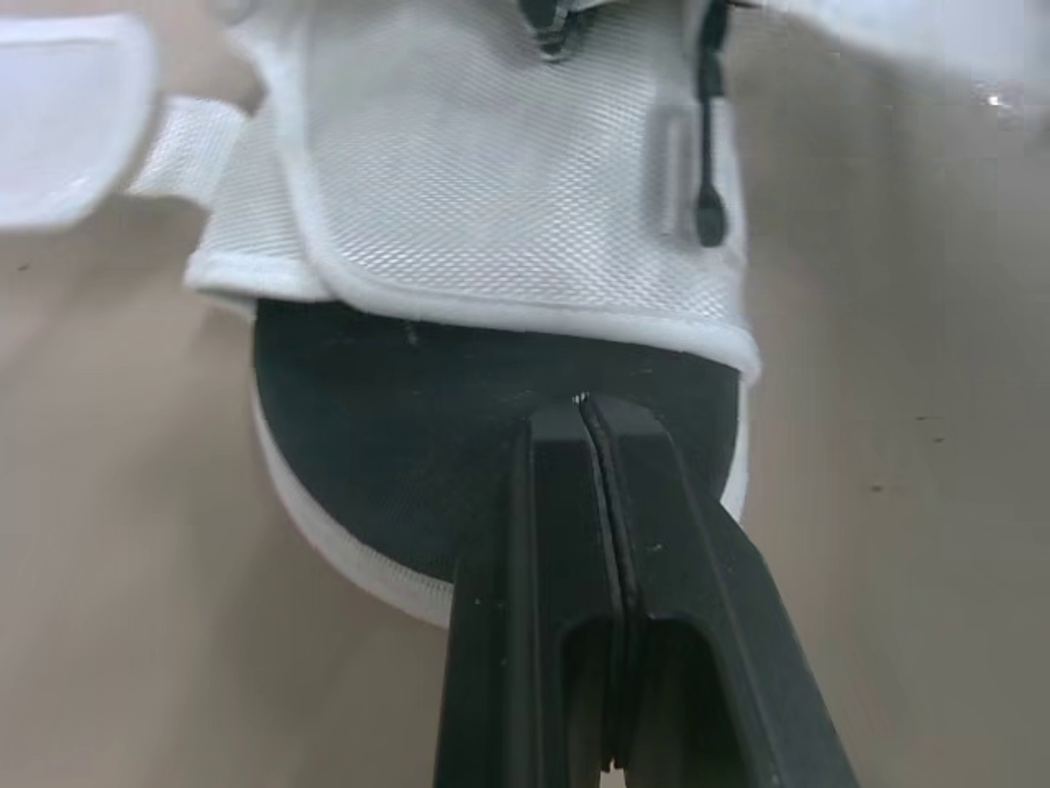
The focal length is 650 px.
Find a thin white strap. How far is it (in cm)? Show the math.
Location: (199, 130)
Opposite edges: (169, 195), (209, 100)
Size in pixels = √((209 - 169)² + (195 - 100)²) = 103 px
Physical size ≈ 2.3 cm
Distance = focal length · physical size / size in pixels = 650 · 2.3 / 103 = 14.5 cm
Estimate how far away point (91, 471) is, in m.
0.131
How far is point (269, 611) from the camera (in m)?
0.105
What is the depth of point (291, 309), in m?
0.109
